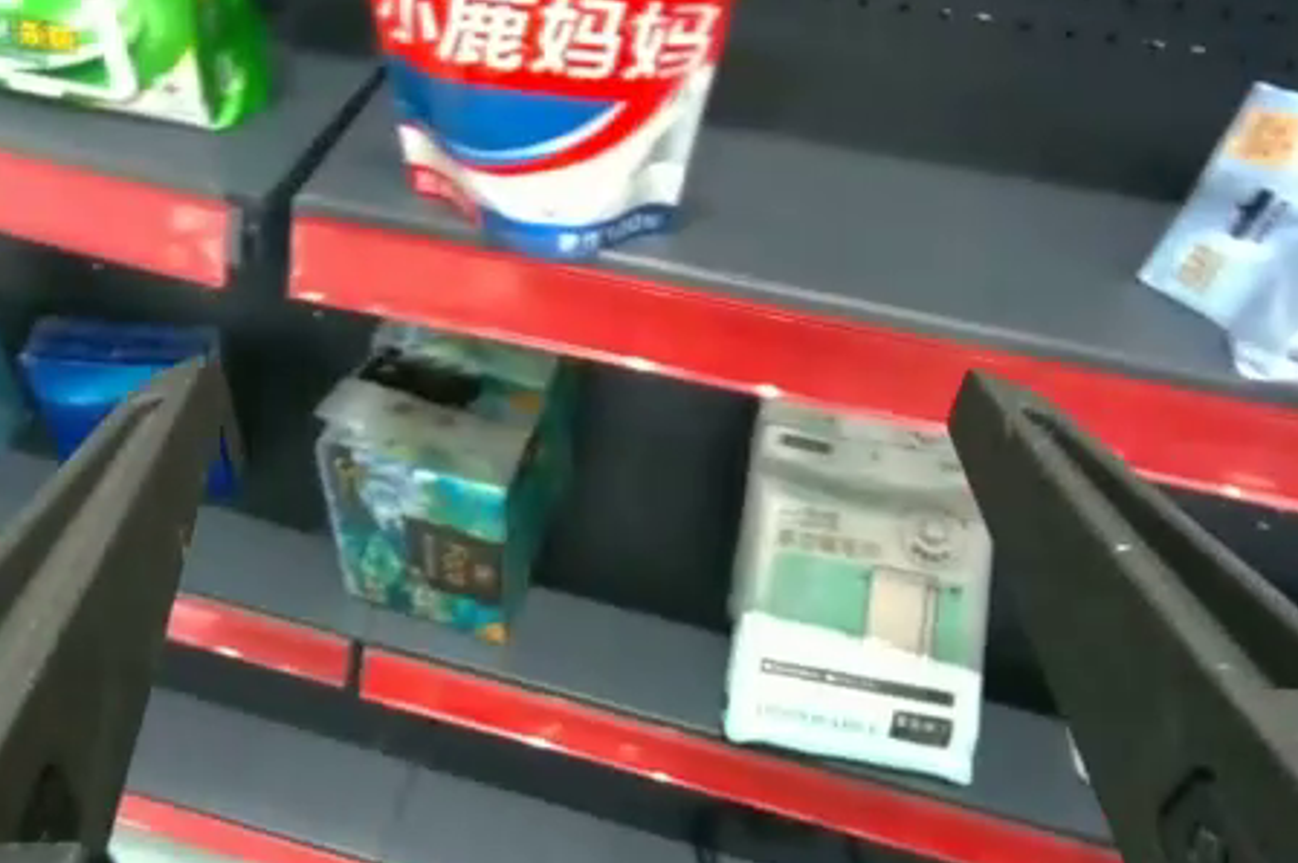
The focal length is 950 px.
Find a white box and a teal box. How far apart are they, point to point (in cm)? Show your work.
White box: pixel (856, 586), depth ≈ 69.5 cm
Teal box: pixel (436, 470), depth ≈ 61.3 cm
Difference across the image ≈ 31.1 cm
Depth difference = 69.5 - 61.3 = 8.2 cm
Total distance = sqrt(difference across the image^2 + depth difference^2) = sqrt(31.1^2 + 8.2^2) = 32.2 cm
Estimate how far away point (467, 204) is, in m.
0.434
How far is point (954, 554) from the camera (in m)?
0.701
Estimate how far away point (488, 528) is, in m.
0.634
